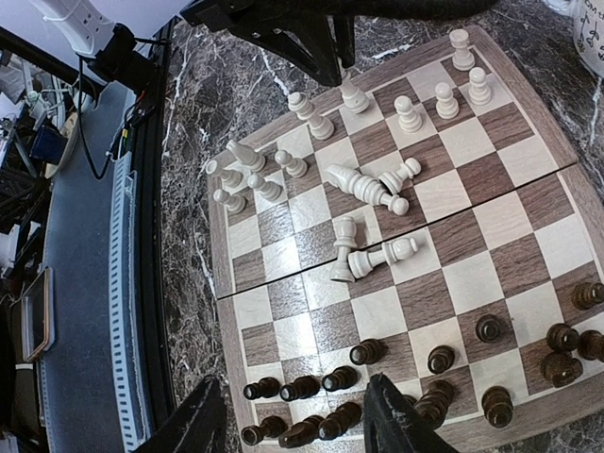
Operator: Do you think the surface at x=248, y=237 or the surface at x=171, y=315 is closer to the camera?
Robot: The surface at x=248, y=237
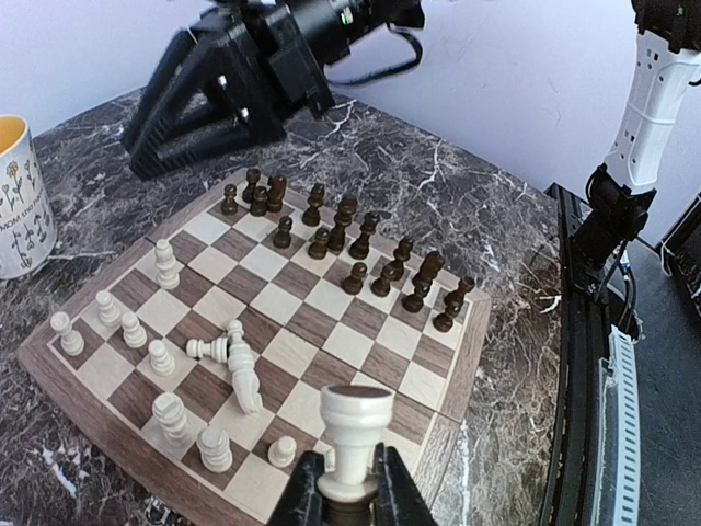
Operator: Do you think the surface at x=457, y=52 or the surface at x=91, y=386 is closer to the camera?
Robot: The surface at x=91, y=386
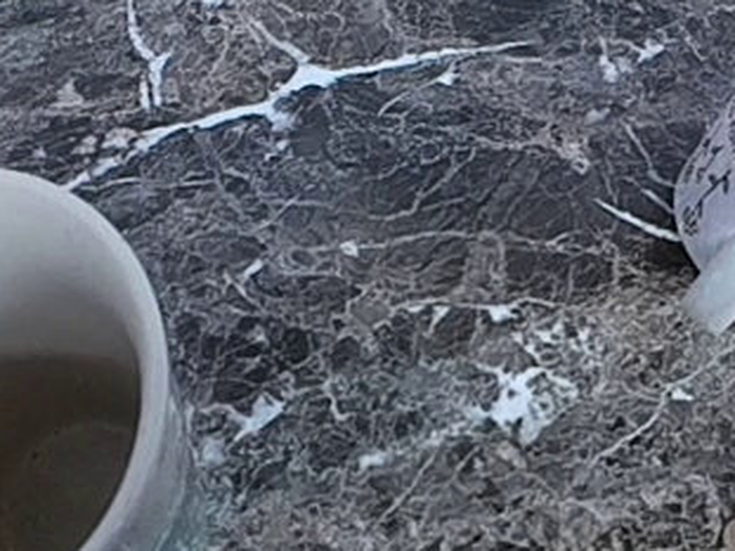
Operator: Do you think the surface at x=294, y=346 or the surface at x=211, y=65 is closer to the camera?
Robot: The surface at x=294, y=346
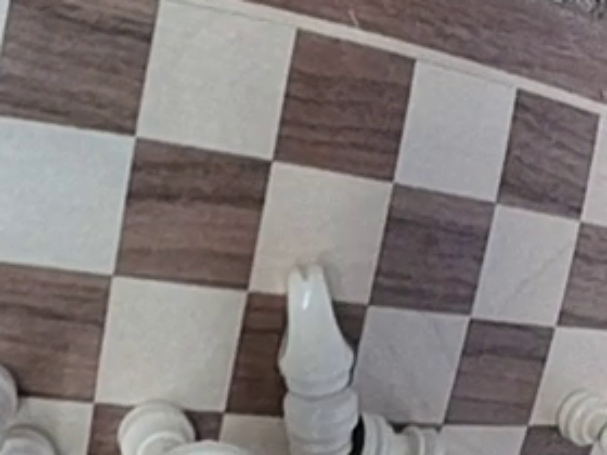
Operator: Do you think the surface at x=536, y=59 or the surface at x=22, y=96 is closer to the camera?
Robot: The surface at x=22, y=96
